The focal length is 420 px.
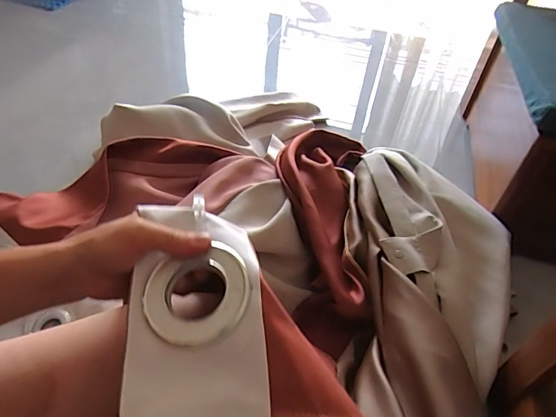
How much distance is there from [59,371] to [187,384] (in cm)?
15.2

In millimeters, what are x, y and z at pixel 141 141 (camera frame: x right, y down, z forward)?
(-370, -182, 1131)

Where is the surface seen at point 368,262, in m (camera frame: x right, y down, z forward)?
(0.174, 0.106, 0.831)

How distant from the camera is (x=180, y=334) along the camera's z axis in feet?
0.980

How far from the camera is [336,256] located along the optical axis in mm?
868

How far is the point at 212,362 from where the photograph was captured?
29.0 centimetres

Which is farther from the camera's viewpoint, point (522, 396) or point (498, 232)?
point (498, 232)

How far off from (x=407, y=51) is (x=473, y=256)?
5.653ft

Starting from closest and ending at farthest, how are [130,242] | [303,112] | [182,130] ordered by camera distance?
1. [130,242]
2. [182,130]
3. [303,112]

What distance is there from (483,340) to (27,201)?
104.1 cm

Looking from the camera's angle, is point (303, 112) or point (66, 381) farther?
point (303, 112)

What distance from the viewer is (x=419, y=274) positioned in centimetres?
78.6

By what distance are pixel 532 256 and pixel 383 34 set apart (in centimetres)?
154.7

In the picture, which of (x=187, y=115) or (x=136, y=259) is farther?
(x=187, y=115)

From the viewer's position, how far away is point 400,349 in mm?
704

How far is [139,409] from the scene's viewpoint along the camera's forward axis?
27.4 cm

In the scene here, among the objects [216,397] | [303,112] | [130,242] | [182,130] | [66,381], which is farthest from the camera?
[303,112]

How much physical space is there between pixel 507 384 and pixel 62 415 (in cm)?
69.6

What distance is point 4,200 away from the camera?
0.974 m

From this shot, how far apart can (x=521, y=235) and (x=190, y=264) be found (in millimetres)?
965

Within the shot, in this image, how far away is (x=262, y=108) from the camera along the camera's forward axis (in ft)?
4.602

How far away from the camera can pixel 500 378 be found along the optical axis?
2.458ft

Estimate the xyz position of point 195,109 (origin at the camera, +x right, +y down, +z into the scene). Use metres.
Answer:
(-0.243, -0.291, 1.229)
